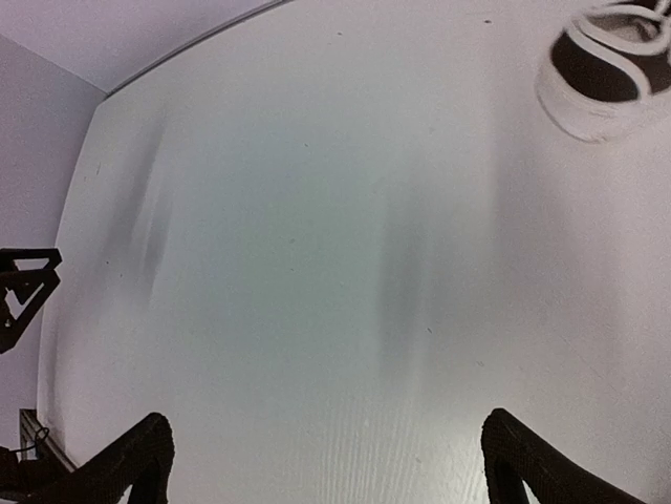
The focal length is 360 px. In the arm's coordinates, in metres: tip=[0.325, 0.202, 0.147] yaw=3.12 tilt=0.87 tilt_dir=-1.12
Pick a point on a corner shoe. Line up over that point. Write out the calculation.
Corner shoe: at (604, 74)
Going straight down, the gripper lands at: (438, 385)
Gap right in the image ≈ 0.138 m
Gap up in the image ≈ 0.167 m
Image right, in the arm's axes = (cos(yaw), sin(yaw)) = (cos(3.12), sin(3.12)) = (-1.000, 0.022)
Image up, in the arm's axes = (-sin(yaw), cos(yaw)) = (-0.022, -1.000)
Move = gap right × image right + gap up × image up = 0.138 × (-1.000, 0.022) + 0.167 × (-0.022, -1.000) = (-0.142, -0.164) m
New position = tip + move = (0.325, 0.202) + (-0.142, -0.164) = (0.183, 0.038) m
Distance to move = √((-0.142)² + (-0.164)²) = 0.217 m
Lined up to begin with (within 0.02 m)? 0.217 ≥ 0.02, so no
